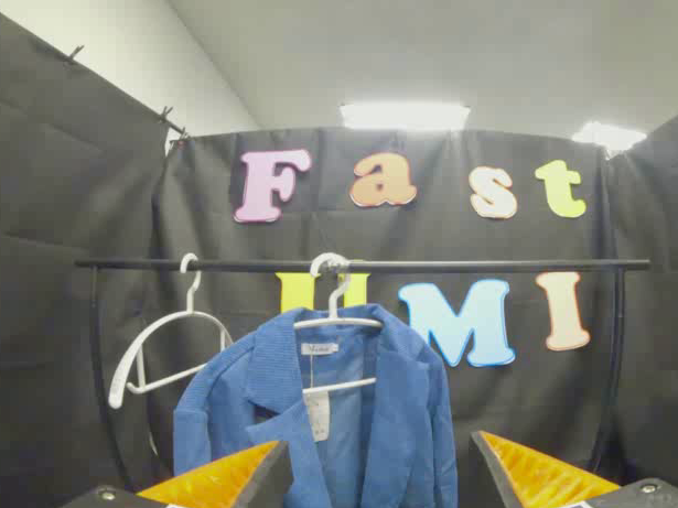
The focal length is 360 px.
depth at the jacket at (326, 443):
0.43 m
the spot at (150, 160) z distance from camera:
1.29 m
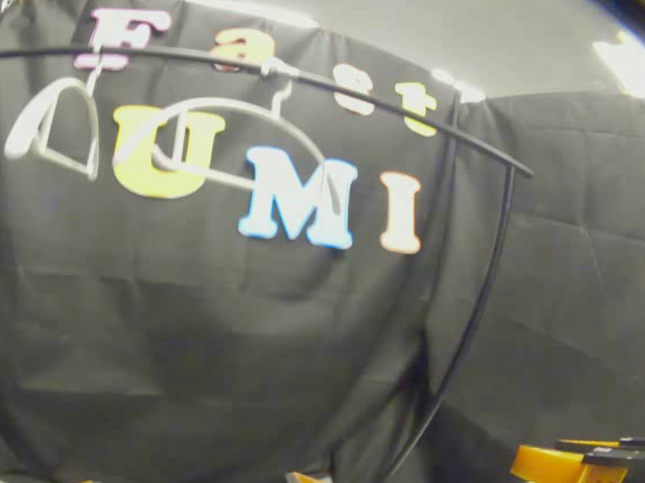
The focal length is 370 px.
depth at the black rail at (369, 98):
0.47 m
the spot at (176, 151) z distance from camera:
0.97 m
